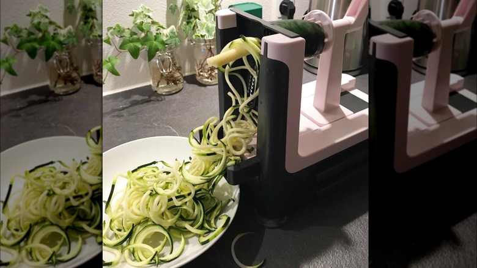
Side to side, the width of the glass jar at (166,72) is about 7.3 cm.
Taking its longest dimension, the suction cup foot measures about 4.5 cm.
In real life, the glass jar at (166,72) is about 10.9 cm long.
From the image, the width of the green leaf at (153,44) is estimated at 5.0 cm.
